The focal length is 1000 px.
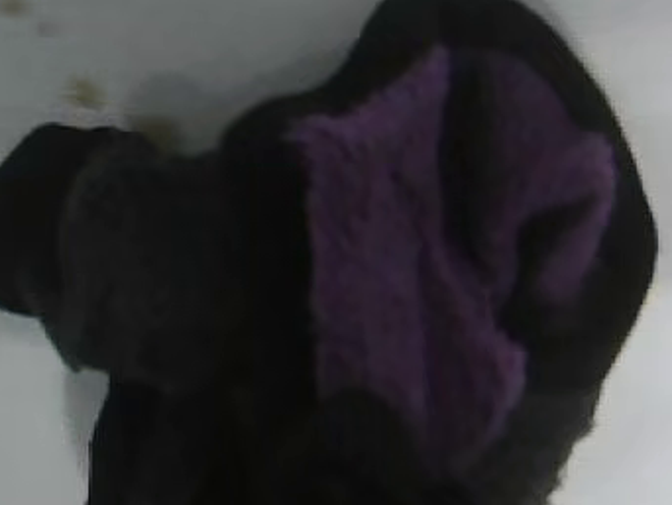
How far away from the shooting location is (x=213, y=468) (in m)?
0.102

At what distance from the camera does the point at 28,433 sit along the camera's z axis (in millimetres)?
189

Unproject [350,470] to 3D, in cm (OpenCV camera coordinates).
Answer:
(0.1, 2.1, 9.6)

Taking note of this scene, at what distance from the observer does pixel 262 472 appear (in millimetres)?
102

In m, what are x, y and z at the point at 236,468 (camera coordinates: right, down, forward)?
(-0.010, 0.022, 0.101)

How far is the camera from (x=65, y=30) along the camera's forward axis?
0.155 metres

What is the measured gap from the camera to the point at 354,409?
0.100m

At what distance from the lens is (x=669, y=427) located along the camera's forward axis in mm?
165

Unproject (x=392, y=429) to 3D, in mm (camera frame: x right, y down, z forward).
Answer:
(6, 18, 101)

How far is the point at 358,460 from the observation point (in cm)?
9.7

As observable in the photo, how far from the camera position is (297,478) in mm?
95

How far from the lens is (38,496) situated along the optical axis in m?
0.196
